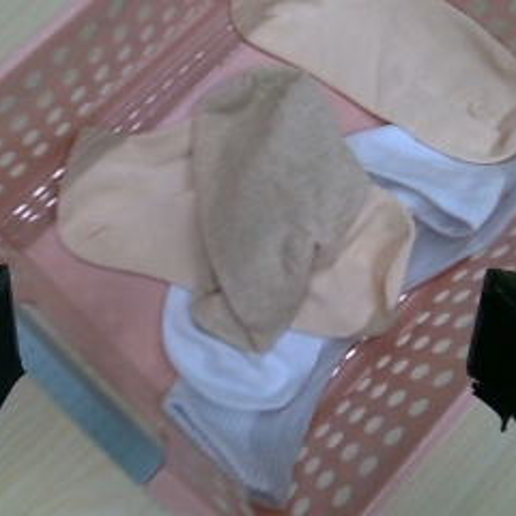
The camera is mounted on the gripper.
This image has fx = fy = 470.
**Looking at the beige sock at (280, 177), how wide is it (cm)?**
7.7 centimetres

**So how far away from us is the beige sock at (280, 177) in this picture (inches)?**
8.5 inches

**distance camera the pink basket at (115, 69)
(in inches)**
9.0 inches

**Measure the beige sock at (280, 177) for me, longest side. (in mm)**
130 millimetres

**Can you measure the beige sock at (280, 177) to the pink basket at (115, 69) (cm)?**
9.7 centimetres

